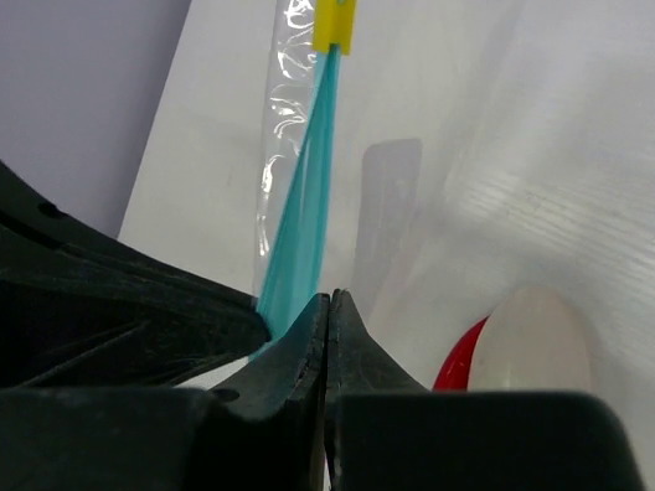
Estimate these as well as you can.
<question>Of point (628, 427) and point (207, 3), which sits deeper in the scene?
1. point (628, 427)
2. point (207, 3)</question>
<answer>2</answer>
<question>Of point (114, 82) and point (374, 269), which sits deeper in the scene?
1. point (374, 269)
2. point (114, 82)</question>
<answer>2</answer>
<question>Of point (372, 156) and point (607, 35), which sits deeper in the scene?
1. point (607, 35)
2. point (372, 156)</question>
<answer>2</answer>
<question>Tell me the distance from the camera to point (179, 215).
1. 546 millimetres
2. 259 millimetres
3. 2424 millimetres
4. 1150 millimetres</question>
<answer>1</answer>
<question>So how far is point (374, 269) from point (372, 156)?
1. 118 millimetres
2. 169 millimetres
3. 82 millimetres
4. 243 millimetres</question>
<answer>3</answer>
<question>For the log: distance between point (114, 82) and point (607, 35)?
1. 1181 millimetres
2. 550 millimetres</question>
<answer>2</answer>
